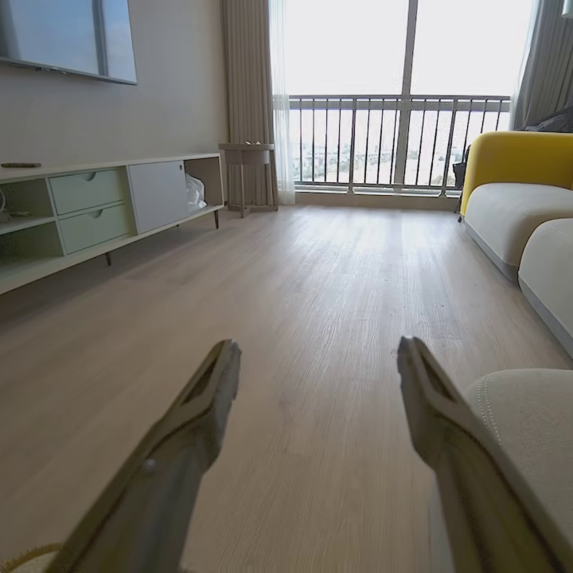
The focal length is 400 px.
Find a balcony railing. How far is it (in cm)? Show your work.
Location: (374, 142)
Opposite edges: (399, 95), (399, 191)
Size in the image = 191 - 95 = 96 px
True size ≈ 83.1 cm
Depth = focal length · true size / size in the image = 400 · 83.1 / 96 = 346.2 cm
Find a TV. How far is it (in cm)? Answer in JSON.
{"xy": [66, 37], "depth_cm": 173.4}
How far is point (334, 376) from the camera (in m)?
1.093
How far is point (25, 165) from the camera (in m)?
1.421
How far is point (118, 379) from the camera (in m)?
1.077
